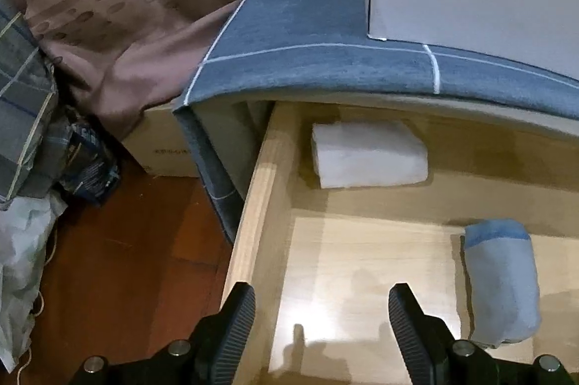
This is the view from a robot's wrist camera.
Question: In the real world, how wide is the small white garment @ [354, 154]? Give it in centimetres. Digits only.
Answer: 5

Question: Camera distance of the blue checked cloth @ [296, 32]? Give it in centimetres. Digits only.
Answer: 16

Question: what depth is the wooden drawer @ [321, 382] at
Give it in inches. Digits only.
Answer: 8

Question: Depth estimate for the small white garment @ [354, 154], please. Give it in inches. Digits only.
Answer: 9

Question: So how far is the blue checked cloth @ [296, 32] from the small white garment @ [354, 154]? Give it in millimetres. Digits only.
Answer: 108

